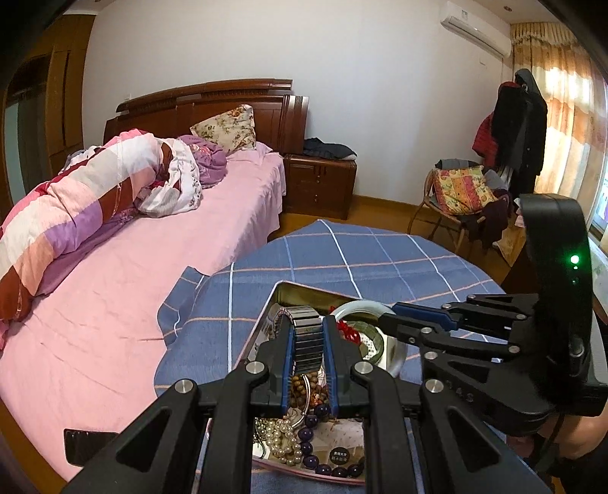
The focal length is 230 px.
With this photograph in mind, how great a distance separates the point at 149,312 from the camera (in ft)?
1.378

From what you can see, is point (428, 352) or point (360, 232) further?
point (360, 232)

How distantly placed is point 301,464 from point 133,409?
31.4cm

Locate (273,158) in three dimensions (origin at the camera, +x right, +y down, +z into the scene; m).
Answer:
(-0.224, -0.713, 1.490)

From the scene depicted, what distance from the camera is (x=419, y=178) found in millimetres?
1991

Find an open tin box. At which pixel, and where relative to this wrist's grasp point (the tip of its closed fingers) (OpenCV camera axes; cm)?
(304,291), offset (-0.2, 0.0, 15.0)

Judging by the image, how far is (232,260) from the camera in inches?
25.82

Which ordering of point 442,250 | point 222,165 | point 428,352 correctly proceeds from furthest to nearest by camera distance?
point 222,165 > point 442,250 > point 428,352

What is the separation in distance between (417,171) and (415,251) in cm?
193.4

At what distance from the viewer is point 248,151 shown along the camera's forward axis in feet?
4.672

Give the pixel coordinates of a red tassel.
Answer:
(348,328)

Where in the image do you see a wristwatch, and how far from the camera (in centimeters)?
(306, 342), 11.3 centimeters

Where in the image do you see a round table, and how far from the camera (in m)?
[380, 258], 0.408 m

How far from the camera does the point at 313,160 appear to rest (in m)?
1.585

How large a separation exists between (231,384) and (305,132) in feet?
6.780

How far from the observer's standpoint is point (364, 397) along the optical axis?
6.5 cm

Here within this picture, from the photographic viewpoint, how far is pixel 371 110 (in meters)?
1.635

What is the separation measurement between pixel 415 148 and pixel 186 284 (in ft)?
7.076

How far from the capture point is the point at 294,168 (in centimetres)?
160.2

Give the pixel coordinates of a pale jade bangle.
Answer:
(361,306)

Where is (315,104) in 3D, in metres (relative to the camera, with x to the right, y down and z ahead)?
(0.077, -1.313, 1.626)

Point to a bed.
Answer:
(151,266)
